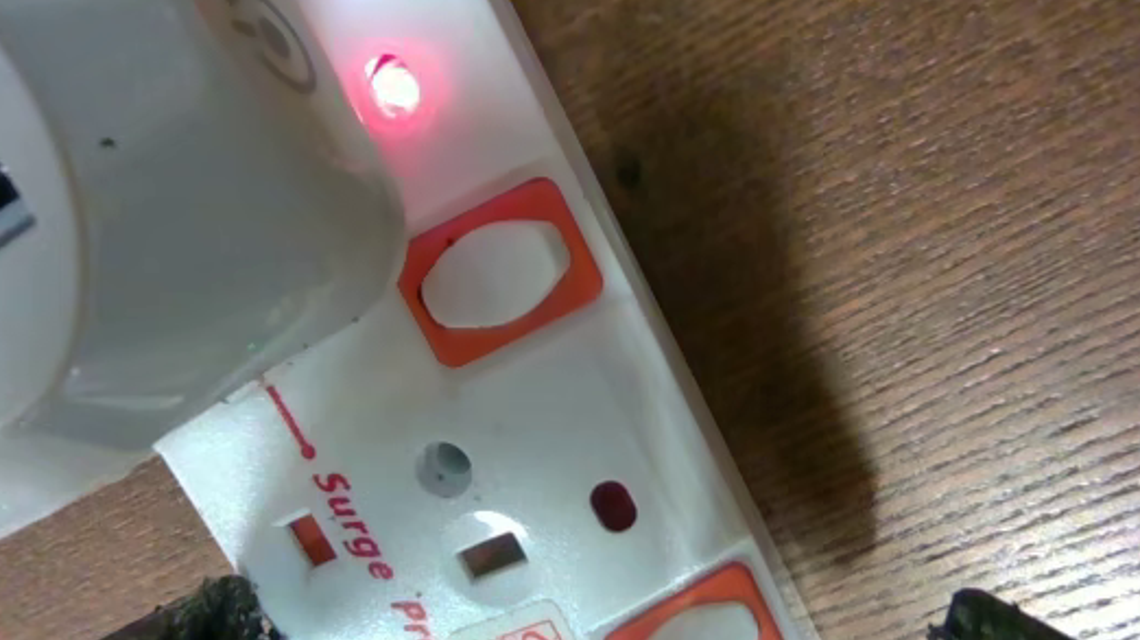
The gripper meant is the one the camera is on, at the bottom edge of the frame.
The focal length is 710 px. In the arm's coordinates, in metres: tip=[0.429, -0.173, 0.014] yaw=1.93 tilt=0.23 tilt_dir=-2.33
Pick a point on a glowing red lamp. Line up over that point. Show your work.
Glowing red lamp: pixel (389, 84)
Where the gripper would land: (606, 619)
Error right in the picture ≈ -0.024 m
Error up in the picture ≈ 0.067 m
Picture right, in the arm's axes = (cos(yaw), sin(yaw)) = (cos(1.93), sin(1.93)) = (-0.352, 0.936)
Picture up, in the arm's axes = (-sin(yaw), cos(yaw)) = (-0.936, -0.352)
Move = error right * picture right + error up * picture up = -0.024 * (-0.352, 0.936) + 0.067 * (-0.936, -0.352) = (-0.054, -0.046) m
Target = tip + move = (0.429, -0.173) + (-0.054, -0.046) = (0.375, -0.219) m
Distance to move = sqrt((-0.054)^2 + (-0.046)^2) = 0.071 m
Lined up to begin with (within 0.02 m)? 0.071 >= 0.02, so no
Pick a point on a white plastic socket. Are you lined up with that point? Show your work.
White plastic socket: pixel (571, 512)
Where the gripper would land: (606, 619)
Error right in the picture ≈ -0.004 m
Error up in the picture ≈ 0.018 m
Picture right, in the arm's axes = (cos(yaw), sin(yaw)) = (cos(1.93), sin(1.93)) = (-0.352, 0.936)
Picture up, in the arm's axes = (-sin(yaw), cos(yaw)) = (-0.936, -0.352)
Move = error right * picture right + error up * picture up = -0.004 * (-0.352, 0.936) + 0.018 * (-0.936, -0.352) = (-0.015, -0.010) m
Target = tip + move = (0.429, -0.173) + (-0.015, -0.010) = (0.414, -0.183) m
Distance to move = sqrt((-0.015)^2 + (-0.010)^2) = 0.018 m
Lined up (within 0.02 m)? 0.018 < 0.02, so yes
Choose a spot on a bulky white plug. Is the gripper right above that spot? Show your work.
Bulky white plug: pixel (90, 208)
Where the gripper would land: (606, 619)
Error right in the picture ≈ -0.032 m
Error up in the picture ≈ 0.054 m
Picture right, in the arm's axes = (cos(yaw), sin(yaw)) = (cos(1.93), sin(1.93)) = (-0.352, 0.936)
Picture up, in the arm's axes = (-sin(yaw), cos(yaw)) = (-0.936, -0.352)
Move = error right * picture right + error up * picture up = -0.032 * (-0.352, 0.936) + 0.054 * (-0.936, -0.352) = (-0.039, -0.049) m
Target = tip + move = (0.429, -0.173) + (-0.039, -0.049) = (0.390, -0.222) m
Distance to move = sqrt((-0.039)^2 + (-0.049)^2) = 0.063 m
Lined up (within 0.02 m)? 0.063 >= 0.02, so no
